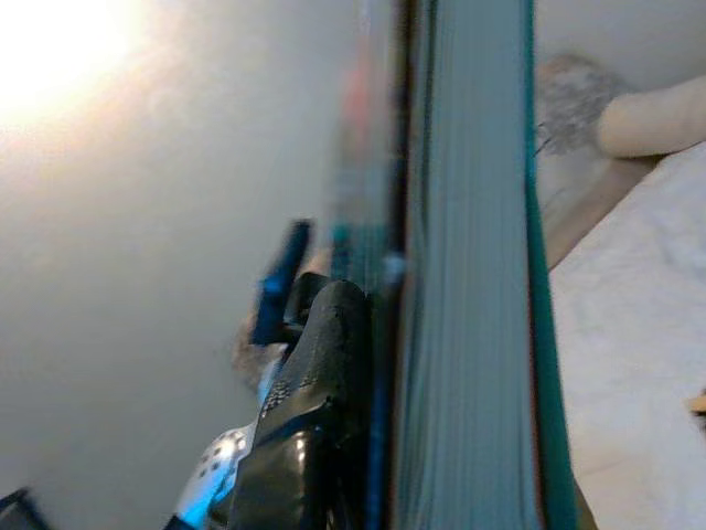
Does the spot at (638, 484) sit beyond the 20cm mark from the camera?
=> yes
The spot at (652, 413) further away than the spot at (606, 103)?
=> no
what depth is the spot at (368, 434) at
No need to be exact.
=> Depth: 7cm.
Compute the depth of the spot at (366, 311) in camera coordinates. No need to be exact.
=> Its depth is about 8cm.
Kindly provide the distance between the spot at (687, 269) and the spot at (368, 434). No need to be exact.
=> ~83cm
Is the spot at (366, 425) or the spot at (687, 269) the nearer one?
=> Looks like the spot at (366, 425).
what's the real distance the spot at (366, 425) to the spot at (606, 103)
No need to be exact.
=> Straight line: 130cm.
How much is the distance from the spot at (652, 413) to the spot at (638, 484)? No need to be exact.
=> roughly 10cm
